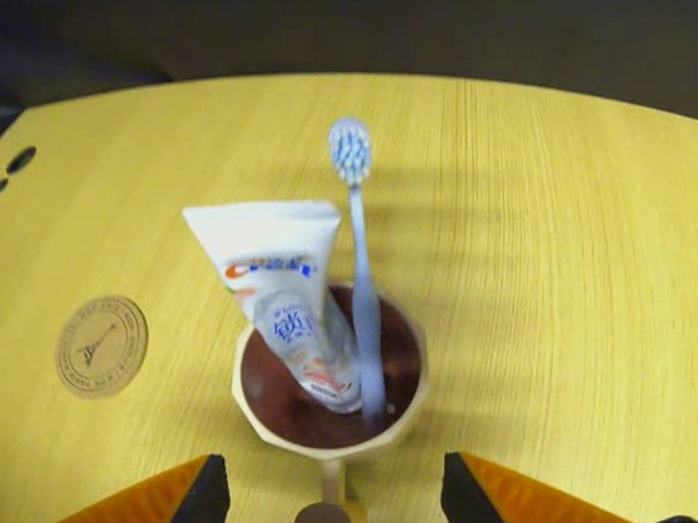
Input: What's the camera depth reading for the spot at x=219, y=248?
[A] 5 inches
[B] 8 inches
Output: [A]
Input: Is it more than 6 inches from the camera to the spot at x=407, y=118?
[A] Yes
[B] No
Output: [A]
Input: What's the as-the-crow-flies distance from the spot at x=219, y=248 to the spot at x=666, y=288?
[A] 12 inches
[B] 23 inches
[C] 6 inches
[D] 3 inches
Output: [A]
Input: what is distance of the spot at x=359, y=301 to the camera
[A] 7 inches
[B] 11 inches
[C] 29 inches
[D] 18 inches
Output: [A]
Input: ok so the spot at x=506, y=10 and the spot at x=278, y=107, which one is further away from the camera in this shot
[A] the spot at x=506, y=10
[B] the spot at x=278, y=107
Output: [B]
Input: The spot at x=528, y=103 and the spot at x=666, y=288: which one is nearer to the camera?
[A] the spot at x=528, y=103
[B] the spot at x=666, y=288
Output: [B]
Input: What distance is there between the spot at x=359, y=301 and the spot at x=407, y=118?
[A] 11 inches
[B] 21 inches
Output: [A]
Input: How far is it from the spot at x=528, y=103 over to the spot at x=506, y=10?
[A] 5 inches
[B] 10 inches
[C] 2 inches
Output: [A]
